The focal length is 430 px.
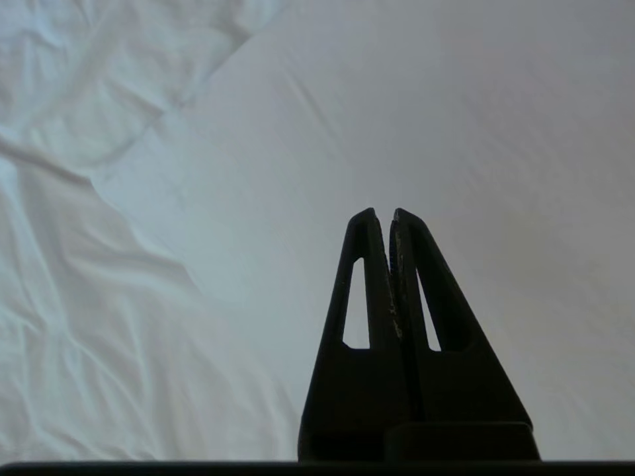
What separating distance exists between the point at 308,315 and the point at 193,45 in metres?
0.26

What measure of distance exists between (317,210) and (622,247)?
25.0cm

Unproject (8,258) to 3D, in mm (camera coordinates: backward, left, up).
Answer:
(-405, 278, -18)

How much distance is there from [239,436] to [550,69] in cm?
40.4

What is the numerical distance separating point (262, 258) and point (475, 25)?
0.26 meters

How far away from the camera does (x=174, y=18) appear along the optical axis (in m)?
0.38

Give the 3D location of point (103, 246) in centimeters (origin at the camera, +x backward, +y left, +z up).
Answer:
(-39.1, 18.8, -0.7)

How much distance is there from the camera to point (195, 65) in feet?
1.25

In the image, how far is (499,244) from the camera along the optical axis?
1.088ft

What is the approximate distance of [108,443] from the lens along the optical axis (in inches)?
15.32

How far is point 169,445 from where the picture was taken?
380 mm

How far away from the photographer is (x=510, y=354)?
0.33m

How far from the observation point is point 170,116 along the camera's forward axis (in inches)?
15.05

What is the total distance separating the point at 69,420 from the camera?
0.40m

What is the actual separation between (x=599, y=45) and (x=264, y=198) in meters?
0.30

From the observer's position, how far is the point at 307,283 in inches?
14.18

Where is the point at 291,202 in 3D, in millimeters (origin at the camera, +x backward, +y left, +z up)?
(-364, 22, 30)

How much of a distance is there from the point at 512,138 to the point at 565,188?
59mm
